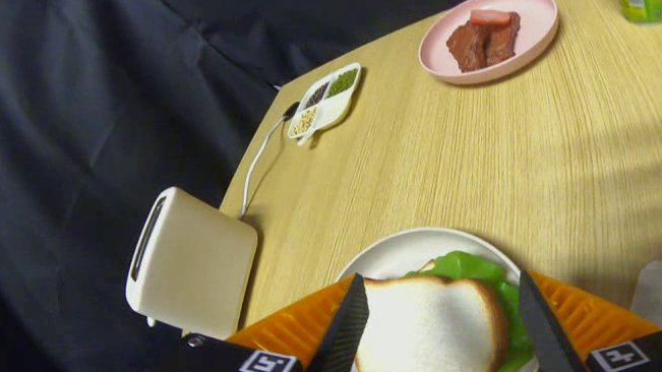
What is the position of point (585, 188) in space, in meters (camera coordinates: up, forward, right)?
(-0.008, 0.196, 0.186)

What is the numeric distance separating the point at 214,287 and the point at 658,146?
1.687 ft

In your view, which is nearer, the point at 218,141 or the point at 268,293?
the point at 268,293

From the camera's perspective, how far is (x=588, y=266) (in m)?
0.173

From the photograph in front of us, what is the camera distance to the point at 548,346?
0.083 m

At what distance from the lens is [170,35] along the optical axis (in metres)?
0.928

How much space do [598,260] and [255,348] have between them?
8.47 inches

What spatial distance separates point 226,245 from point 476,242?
1.116ft

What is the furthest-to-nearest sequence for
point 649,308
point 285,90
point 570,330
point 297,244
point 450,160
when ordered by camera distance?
point 285,90 > point 297,244 > point 450,160 > point 649,308 > point 570,330

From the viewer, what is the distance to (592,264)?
171 millimetres

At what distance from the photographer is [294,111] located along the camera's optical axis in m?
0.687

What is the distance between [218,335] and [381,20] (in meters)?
0.764

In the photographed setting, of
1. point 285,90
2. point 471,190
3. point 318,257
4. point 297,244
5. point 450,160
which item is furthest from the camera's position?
point 285,90

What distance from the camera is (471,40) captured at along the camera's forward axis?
335 millimetres

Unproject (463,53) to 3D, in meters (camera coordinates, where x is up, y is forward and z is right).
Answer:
(0.184, 0.347, 0.152)

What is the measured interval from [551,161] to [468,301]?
152 mm

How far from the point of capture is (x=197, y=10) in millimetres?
883

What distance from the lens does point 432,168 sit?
1.077ft

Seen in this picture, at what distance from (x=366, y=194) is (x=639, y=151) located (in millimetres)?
286

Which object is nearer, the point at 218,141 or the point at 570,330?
the point at 570,330

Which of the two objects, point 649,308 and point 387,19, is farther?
point 387,19

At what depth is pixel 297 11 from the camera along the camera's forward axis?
0.750 m

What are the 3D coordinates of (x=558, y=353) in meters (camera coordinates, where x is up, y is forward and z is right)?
(-0.063, 0.072, 0.061)
